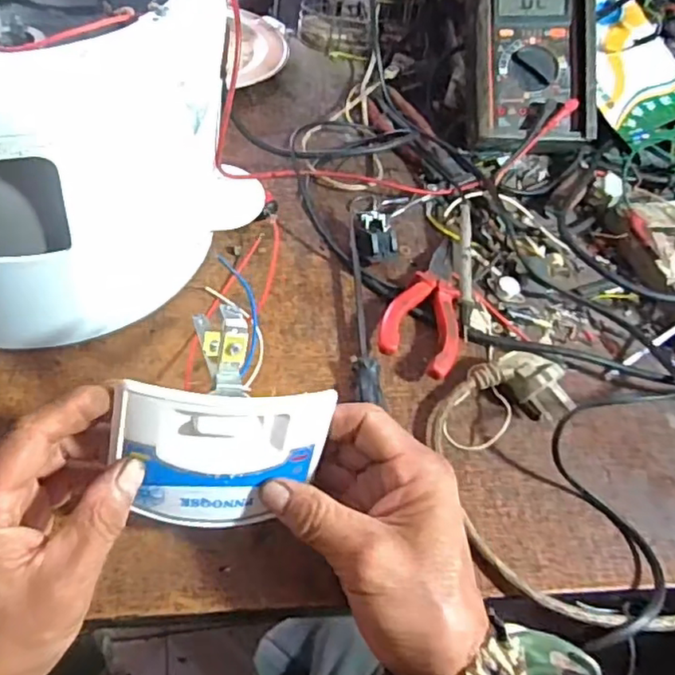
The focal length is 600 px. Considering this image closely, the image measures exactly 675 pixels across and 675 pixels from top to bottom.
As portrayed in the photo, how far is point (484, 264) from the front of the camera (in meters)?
0.509

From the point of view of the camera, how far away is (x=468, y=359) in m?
0.457

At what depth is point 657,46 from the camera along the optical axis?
0.601 metres

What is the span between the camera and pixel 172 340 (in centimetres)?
41.6

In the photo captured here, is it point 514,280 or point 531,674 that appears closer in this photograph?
point 531,674

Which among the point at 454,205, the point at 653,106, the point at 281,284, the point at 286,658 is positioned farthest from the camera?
the point at 286,658

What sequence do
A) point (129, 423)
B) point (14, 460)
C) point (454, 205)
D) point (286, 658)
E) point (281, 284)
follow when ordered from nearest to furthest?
point (14, 460) → point (129, 423) → point (281, 284) → point (454, 205) → point (286, 658)

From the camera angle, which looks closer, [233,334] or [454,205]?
[233,334]

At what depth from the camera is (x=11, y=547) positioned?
0.841 feet

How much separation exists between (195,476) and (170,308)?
161 millimetres

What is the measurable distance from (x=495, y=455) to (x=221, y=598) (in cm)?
19.2

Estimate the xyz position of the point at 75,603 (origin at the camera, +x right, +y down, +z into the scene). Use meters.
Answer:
(-0.114, 0.114, 0.264)

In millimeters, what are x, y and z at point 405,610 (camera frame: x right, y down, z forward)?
(27, 119, 293)

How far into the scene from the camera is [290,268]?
47.4cm

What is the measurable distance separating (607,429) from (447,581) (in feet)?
0.655

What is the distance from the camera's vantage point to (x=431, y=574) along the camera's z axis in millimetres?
299

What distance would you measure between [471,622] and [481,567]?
0.077 meters

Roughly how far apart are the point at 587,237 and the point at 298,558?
14.65 inches

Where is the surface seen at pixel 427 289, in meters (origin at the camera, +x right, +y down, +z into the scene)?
(0.064, -0.038, 0.461)

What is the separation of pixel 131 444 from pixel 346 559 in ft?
0.375

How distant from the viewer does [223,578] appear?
1.122 feet

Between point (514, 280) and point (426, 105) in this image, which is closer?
point (514, 280)

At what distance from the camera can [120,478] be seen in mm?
285
